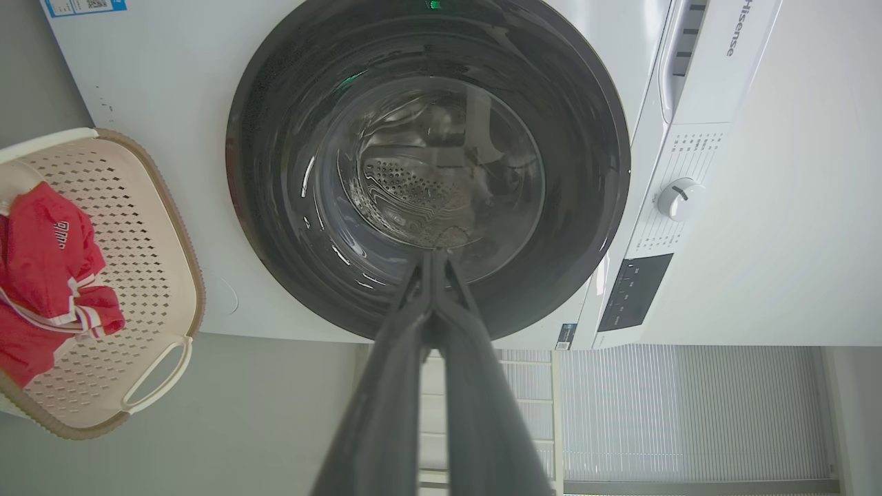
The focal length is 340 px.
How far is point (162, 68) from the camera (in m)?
0.40
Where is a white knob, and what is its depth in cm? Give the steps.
Pixel: (681, 198)
Endpoints: (668, 217), (692, 180)
Size in the image = √((692 - 668)² + (217 - 180)²) = 44 px
Actual size ≈ 5.6 cm
Depth = focal length × actual size / size in the image = 340 × 5.6 / 44 = 43.3 cm
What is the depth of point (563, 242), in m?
0.45
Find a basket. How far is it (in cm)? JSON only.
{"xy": [93, 164], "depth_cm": 38.9}
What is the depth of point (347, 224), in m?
0.53
